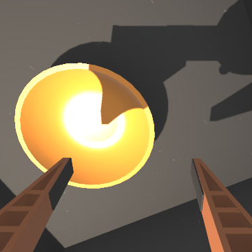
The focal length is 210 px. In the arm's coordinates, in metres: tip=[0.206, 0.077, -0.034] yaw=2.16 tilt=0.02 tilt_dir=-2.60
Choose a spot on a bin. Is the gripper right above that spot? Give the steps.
Bin: pixel (194, 71)
Going straight down, the gripper lands at: (135, 138)
Error right in the picture ≈ 0.037 m
Error up in the picture ≈ 0.043 m
Picture right, in the arm's axes = (cos(yaw), sin(yaw)) = (cos(2.16), sin(2.16)) = (-0.556, 0.831)
Picture up, in the arm's axes = (-sin(yaw), cos(yaw)) = (-0.831, -0.556)
Move = error right × picture right + error up × picture up = 0.037 × (-0.556, 0.831) + 0.043 × (-0.831, -0.556) = (-0.056, 0.007) m
New position = tip + move = (0.206, 0.077) + (-0.056, 0.007) = (0.150, 0.084) m
Distance to move = √((-0.056)² + 0.007²) = 0.056 m
Lined up (within 0.02 m)? 0.056 ≥ 0.02, so no
